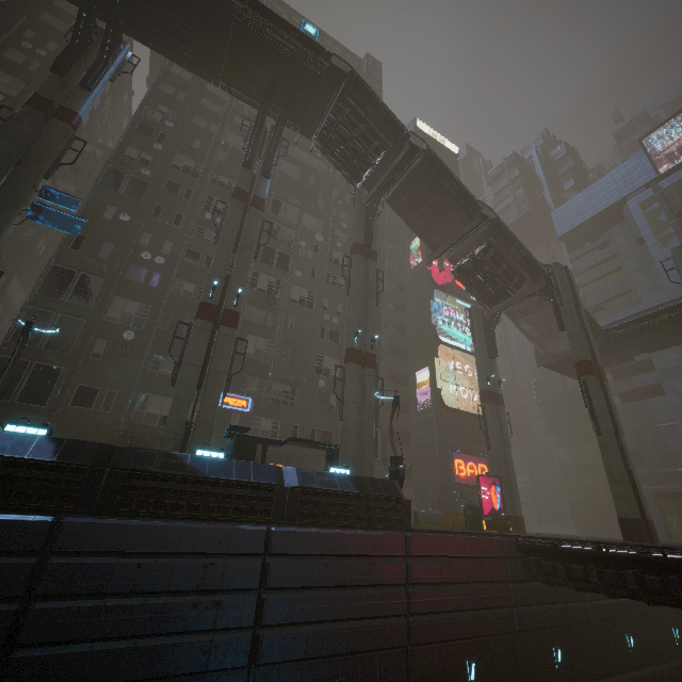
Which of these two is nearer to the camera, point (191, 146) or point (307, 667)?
point (307, 667)

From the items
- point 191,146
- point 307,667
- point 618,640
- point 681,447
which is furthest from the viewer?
point 681,447

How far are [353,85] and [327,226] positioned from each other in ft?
44.9

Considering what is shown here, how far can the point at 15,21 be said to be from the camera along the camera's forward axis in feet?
86.2

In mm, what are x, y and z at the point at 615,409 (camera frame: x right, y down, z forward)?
(16999, 4258, 21125)

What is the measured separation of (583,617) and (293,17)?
70457 millimetres

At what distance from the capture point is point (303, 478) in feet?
45.2

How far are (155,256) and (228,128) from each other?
56.6ft

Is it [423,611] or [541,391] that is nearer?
[423,611]

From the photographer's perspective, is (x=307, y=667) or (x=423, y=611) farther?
(x=423, y=611)

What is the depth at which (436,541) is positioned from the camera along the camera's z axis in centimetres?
1480

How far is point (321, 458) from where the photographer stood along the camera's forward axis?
25531mm

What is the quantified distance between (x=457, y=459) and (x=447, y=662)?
19.0m

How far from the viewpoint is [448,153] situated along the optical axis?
5475 centimetres

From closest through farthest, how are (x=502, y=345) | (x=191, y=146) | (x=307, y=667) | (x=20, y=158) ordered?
(x=307, y=667) < (x=20, y=158) < (x=191, y=146) < (x=502, y=345)

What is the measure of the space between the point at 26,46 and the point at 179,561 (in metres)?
38.6

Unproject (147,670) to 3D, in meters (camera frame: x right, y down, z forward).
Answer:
(-5.09, 8.67, 8.97)

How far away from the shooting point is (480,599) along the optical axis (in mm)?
14797

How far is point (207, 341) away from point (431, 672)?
16787 millimetres

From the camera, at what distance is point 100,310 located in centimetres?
2186

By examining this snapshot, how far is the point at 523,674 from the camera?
14734mm

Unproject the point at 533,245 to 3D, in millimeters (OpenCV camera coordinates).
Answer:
(36664, -18180, 65000)

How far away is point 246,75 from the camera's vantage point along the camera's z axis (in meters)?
22.8
